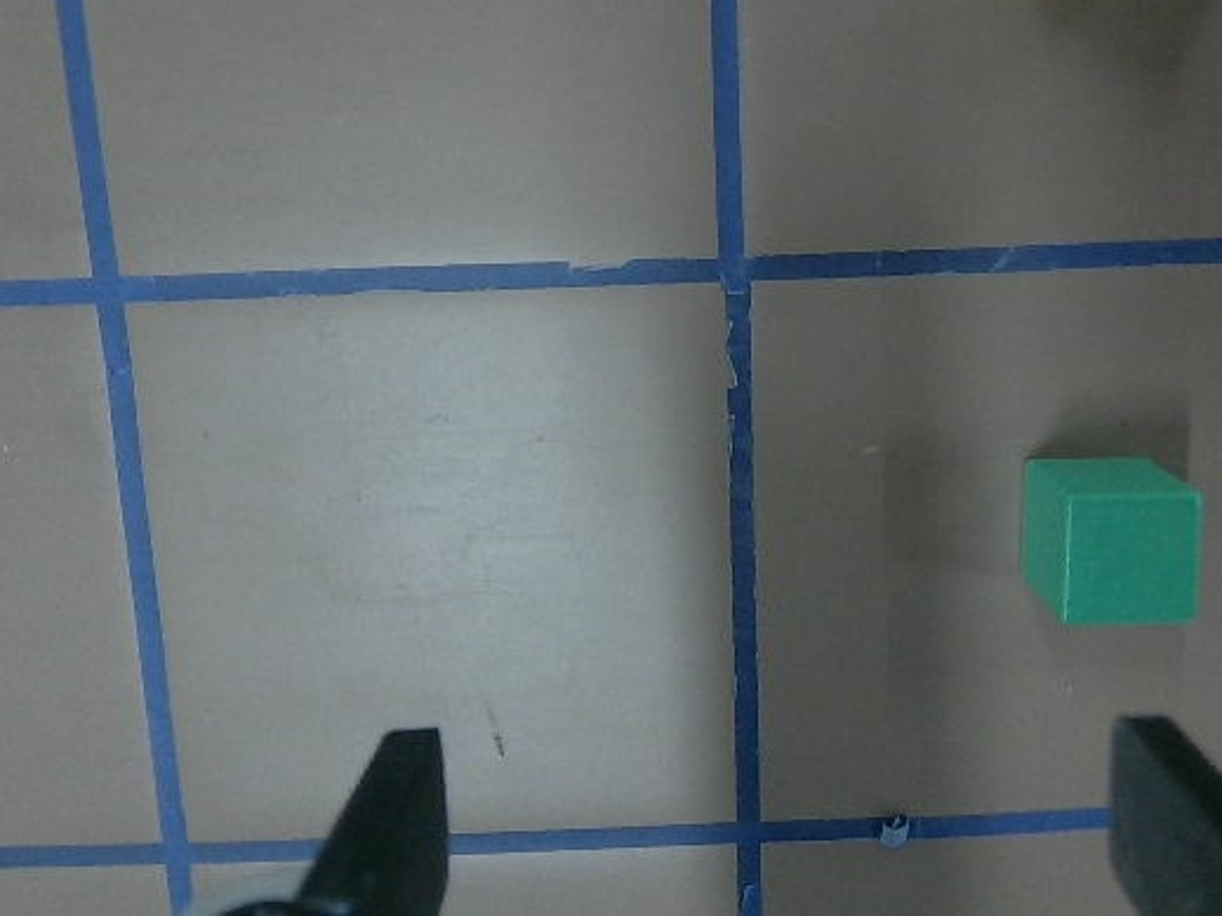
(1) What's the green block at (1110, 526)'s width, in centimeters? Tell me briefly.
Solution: My estimate is 6.5 cm.
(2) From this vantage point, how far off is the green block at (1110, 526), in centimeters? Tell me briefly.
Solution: 39.1 cm.
